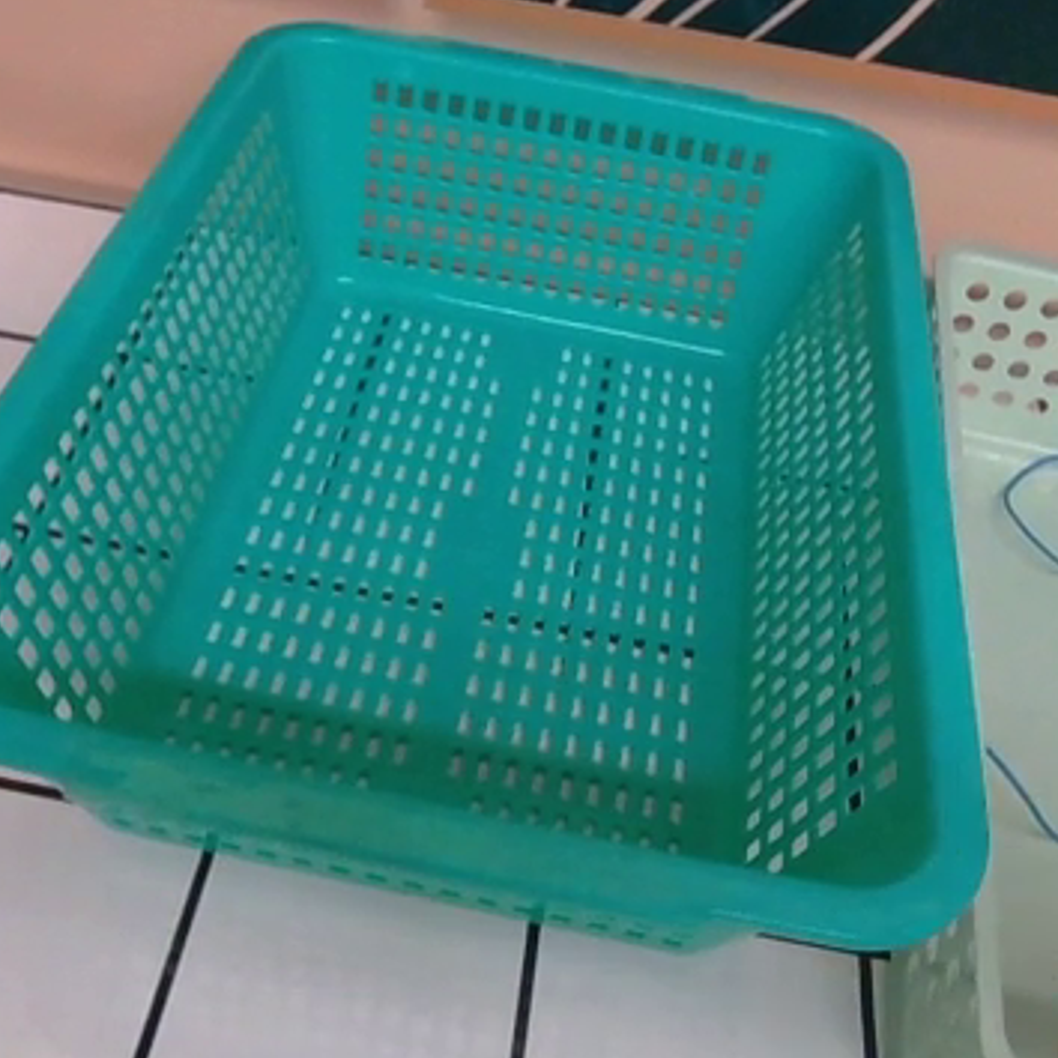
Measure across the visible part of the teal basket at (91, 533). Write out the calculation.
Real size ≈ 26.1 cm
Edges: (9, 385), (954, 570)
Apparent size = √((954 - 9)² + (570 - 385)²) = 963 px
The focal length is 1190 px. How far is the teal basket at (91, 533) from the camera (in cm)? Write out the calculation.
Depth = focal length · real size / apparent size = 1190 · 26.1 / 963 = 32.3 cm
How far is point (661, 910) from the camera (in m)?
0.246
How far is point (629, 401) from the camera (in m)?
0.501
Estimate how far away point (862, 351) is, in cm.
40.1
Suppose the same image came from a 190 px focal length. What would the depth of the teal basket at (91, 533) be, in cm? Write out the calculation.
Depth = focal length · real size / apparent size = 190 · 26.1 / 963 = 5.1 cm
